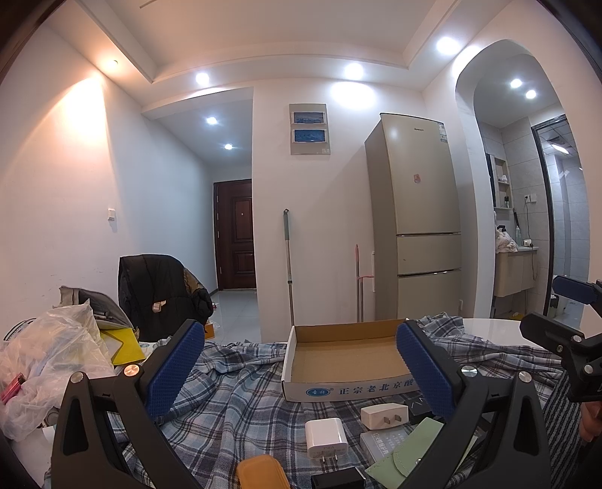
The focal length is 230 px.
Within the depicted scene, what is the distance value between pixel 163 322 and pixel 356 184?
5.734 ft

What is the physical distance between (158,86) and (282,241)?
1.96 m

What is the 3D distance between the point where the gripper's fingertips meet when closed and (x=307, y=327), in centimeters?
34.4

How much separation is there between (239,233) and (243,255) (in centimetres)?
42.1

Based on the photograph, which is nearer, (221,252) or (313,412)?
(313,412)

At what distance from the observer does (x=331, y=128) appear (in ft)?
5.76

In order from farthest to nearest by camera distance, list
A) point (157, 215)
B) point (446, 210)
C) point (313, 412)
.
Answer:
1. point (157, 215)
2. point (446, 210)
3. point (313, 412)

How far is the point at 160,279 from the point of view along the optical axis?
1277mm

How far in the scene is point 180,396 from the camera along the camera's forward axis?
0.24 m

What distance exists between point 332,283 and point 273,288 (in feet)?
1.52

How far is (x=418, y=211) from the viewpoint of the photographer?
131.0cm

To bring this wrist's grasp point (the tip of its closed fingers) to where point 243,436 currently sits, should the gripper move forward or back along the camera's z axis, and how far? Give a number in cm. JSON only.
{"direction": "forward", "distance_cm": 6.8}

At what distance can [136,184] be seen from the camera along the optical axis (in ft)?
6.08

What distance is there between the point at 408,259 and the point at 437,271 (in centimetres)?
24.6

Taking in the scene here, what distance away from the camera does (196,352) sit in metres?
0.10

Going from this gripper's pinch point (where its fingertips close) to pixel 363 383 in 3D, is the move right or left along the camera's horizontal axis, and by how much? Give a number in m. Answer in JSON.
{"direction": "right", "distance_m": 0.083}

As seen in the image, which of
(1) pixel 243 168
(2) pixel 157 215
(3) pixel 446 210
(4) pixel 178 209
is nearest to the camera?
(3) pixel 446 210

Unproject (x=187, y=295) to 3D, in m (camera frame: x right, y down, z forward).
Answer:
(-0.733, 0.267, 1.351)

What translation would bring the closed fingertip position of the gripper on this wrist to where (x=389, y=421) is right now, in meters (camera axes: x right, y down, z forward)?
(0.096, 0.145, 0.056)

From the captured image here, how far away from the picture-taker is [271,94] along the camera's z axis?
5.668 feet

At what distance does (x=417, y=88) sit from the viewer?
169.4 centimetres

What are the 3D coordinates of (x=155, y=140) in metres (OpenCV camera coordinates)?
(-1.721, -1.346, 2.112)

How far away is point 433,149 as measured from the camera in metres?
1.28

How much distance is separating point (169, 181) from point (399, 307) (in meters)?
2.93

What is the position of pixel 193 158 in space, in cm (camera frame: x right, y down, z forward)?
(-177.4, -157.6, 329.3)

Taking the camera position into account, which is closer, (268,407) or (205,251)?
(268,407)

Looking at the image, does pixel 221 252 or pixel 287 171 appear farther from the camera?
pixel 221 252
